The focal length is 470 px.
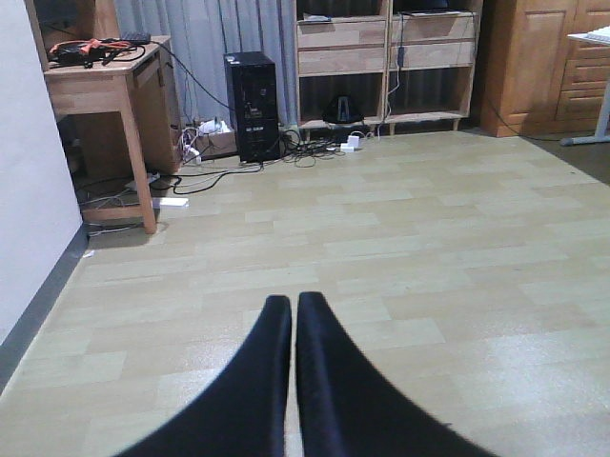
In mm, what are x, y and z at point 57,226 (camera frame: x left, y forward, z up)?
(887, 1781, -63)

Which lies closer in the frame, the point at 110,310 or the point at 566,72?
the point at 110,310

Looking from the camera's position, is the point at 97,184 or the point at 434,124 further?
the point at 434,124

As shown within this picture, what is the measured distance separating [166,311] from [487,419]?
3.370 ft

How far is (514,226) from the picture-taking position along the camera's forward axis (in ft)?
6.746

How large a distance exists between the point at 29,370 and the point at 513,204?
2.069 meters

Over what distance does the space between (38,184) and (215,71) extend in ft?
6.375

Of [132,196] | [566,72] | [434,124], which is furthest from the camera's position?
[434,124]

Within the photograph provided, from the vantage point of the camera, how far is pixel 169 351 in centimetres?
144.3

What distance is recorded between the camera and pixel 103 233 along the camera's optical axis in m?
2.150

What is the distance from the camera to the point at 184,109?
3.434 meters

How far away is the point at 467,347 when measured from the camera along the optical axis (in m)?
1.405

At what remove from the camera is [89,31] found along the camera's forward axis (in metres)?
2.788

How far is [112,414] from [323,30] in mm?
2436

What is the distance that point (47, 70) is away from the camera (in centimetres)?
182.4

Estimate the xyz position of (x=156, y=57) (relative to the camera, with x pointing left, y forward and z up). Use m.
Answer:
(0.715, 2.460, 0.788)

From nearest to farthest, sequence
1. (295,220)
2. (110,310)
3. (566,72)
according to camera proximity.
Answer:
1. (110,310)
2. (295,220)
3. (566,72)

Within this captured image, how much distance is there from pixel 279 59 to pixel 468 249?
2.088 metres

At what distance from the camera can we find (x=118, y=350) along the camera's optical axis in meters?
1.456

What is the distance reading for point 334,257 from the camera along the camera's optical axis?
6.183 ft

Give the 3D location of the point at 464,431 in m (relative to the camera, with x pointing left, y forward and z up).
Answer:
(-0.409, 1.150, -0.537)

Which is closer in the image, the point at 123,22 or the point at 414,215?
the point at 414,215

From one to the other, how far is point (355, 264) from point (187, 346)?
0.708 metres
